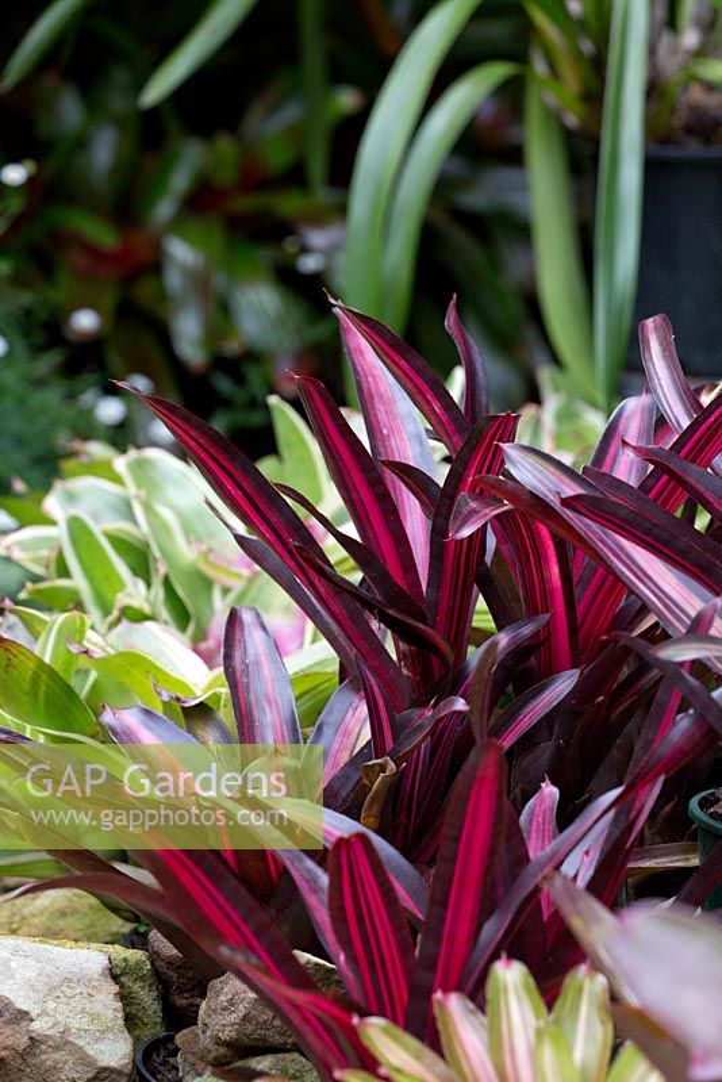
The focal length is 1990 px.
### Before I go further, how long is the pink striped leaf located at (275,530)?
1. 0.66 meters 2. 0.35 meters
2. 0.35 meters

### distance from camera to the pink striped leaf located at (275,530)?
1. 3.63 meters 2. 1.07 meters 3. 1.61 meters 4. 2.42 meters
3. 1.61 meters

### How far does the mossy stone located at (129,986) lie from the point of view of this shot?
1. 1.72 meters 2. 0.46 meters 3. 0.89 meters
1. 1.72 meters

